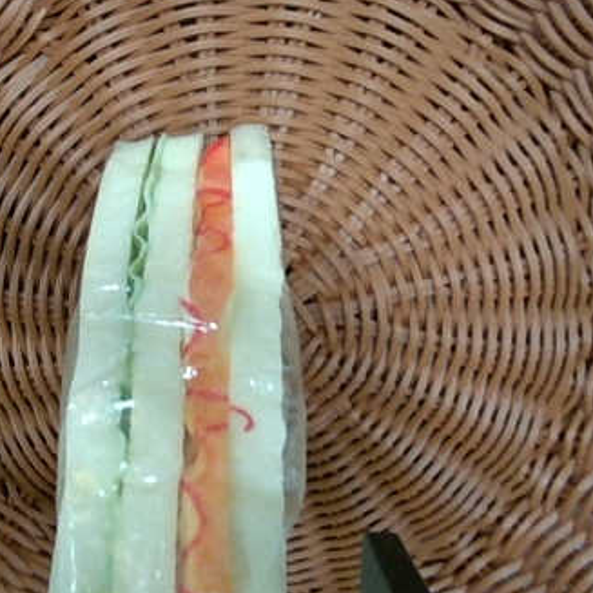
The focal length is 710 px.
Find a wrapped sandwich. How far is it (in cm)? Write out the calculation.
Position in the image: (173, 419)
Opposite edges: (62, 427), (304, 446)
Span in pixels = sqrt((304 - 62)**2 + (446 - 427)**2) = 243 px
Actual span ~ 5.6 cm
Depth = focal length * actual span / span in pixels = 710 * 5.6 / 243 = 16.4 cm
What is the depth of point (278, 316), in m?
0.168
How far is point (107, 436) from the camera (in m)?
0.154
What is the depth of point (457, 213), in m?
0.215
